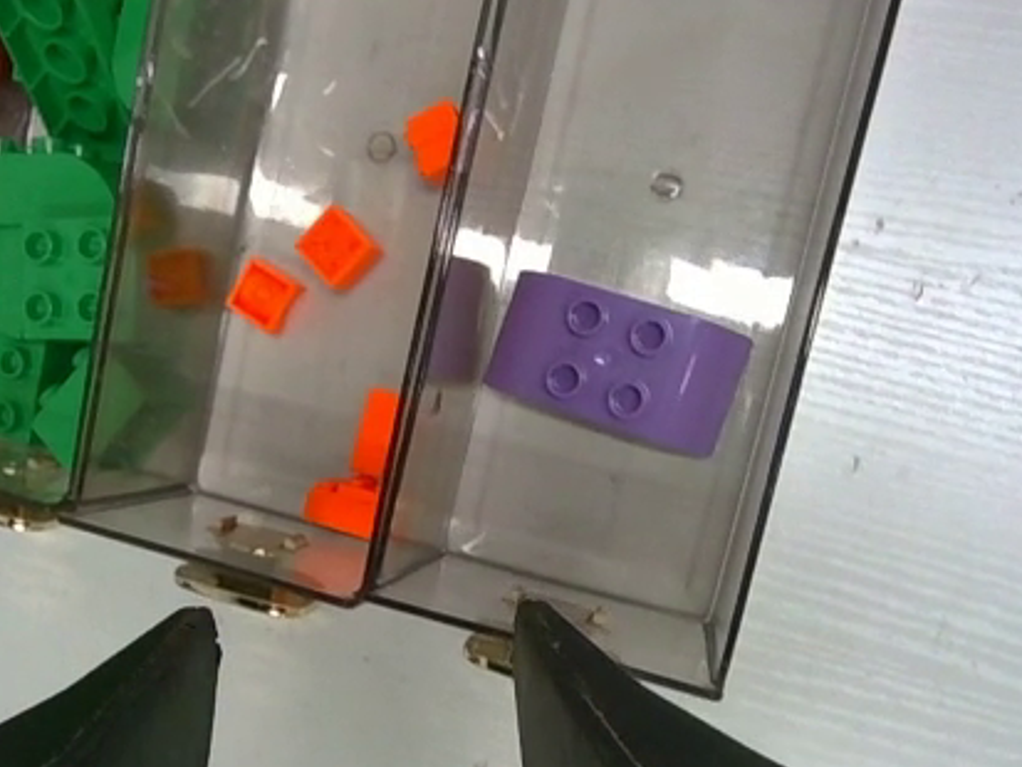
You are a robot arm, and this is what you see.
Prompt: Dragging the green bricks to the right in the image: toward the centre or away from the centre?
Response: Toward the centre.

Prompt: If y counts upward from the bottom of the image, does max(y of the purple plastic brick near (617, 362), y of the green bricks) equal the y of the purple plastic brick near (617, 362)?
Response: No.

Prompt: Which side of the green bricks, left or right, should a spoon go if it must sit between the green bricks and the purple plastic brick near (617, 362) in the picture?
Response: Right.

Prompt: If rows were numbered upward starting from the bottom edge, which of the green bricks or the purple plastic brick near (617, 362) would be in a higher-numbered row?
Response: The green bricks.

